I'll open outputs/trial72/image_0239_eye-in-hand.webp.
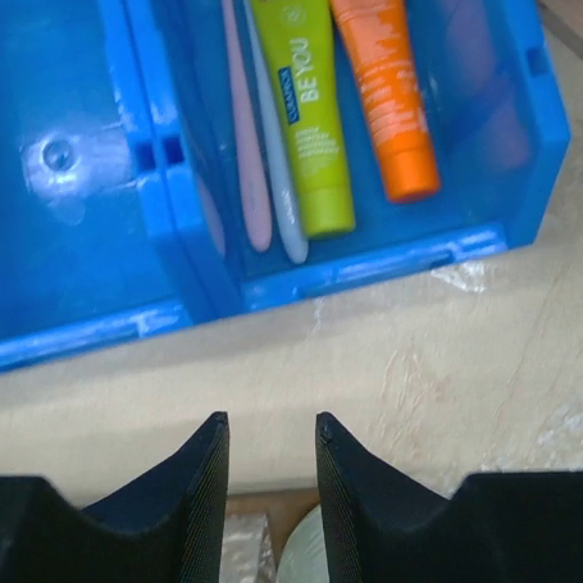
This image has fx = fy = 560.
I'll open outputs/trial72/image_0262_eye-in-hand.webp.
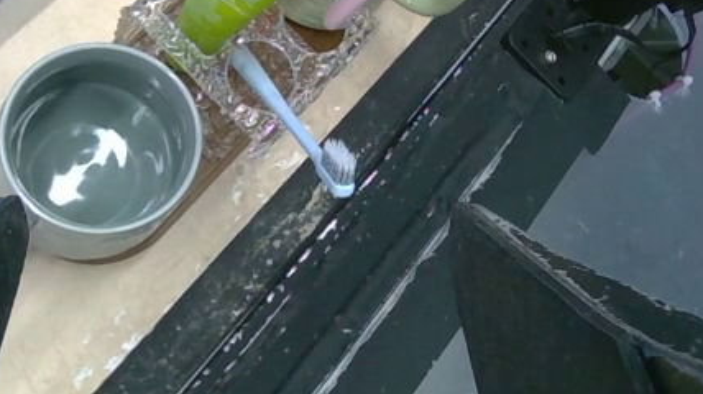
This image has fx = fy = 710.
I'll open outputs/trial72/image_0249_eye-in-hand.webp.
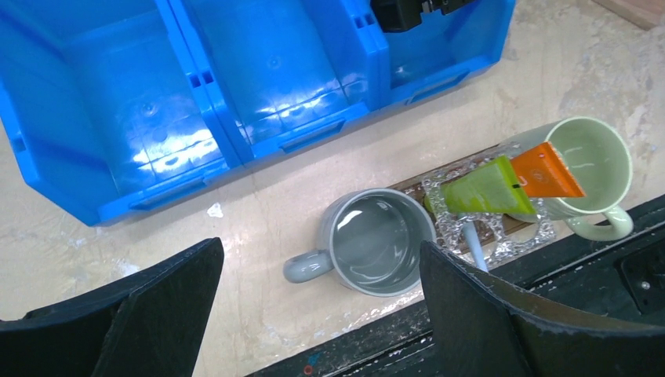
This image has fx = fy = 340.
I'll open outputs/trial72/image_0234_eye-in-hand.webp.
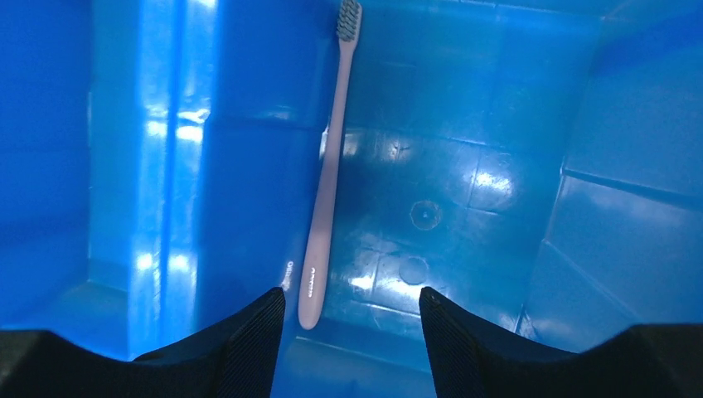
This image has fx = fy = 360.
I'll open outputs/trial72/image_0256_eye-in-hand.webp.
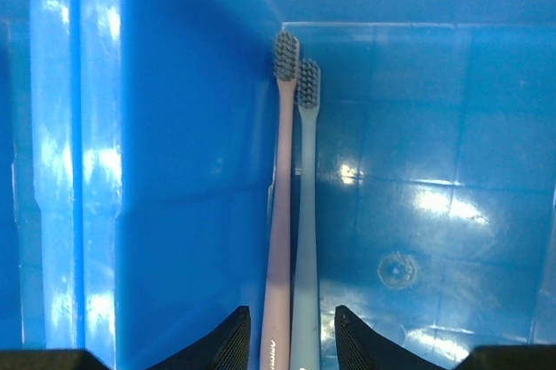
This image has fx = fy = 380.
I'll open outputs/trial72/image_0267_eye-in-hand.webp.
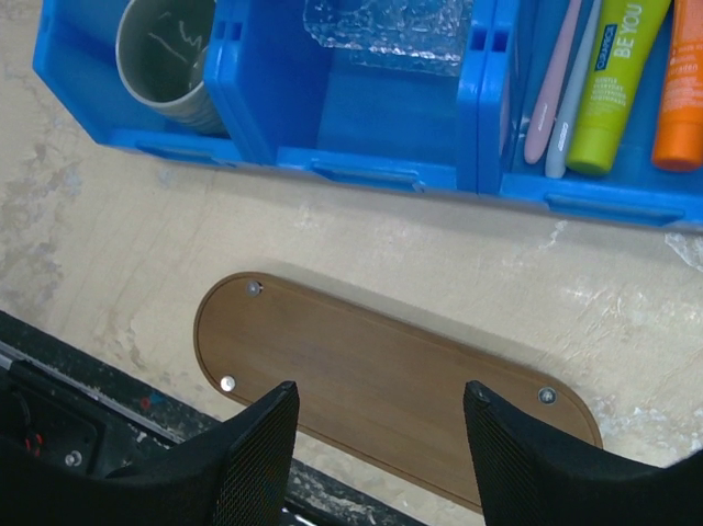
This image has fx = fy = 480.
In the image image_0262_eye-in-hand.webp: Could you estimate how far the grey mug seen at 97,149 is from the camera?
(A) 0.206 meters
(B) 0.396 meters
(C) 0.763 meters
B
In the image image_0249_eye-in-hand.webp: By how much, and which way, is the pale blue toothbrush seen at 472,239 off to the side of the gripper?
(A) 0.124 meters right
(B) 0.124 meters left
A
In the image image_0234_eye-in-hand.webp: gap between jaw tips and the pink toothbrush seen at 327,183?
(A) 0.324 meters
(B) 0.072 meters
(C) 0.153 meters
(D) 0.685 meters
B
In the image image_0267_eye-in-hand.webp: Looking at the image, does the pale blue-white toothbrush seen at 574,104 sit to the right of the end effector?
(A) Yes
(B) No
A
